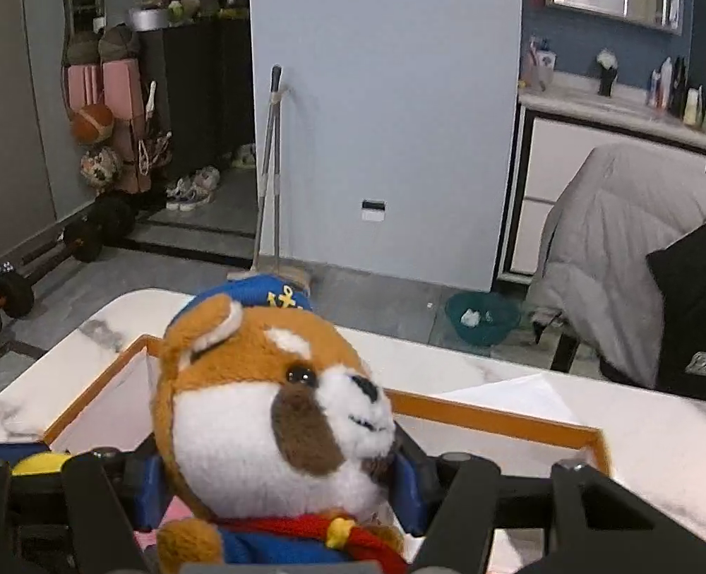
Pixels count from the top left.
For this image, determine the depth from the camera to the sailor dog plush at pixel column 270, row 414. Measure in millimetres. 107 millimetres
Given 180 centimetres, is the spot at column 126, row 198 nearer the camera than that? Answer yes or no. no
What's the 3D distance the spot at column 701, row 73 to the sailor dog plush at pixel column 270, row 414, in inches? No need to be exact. 89 inches
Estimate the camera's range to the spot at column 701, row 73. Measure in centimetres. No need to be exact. 164 centimetres
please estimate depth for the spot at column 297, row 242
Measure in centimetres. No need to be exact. 205 centimetres
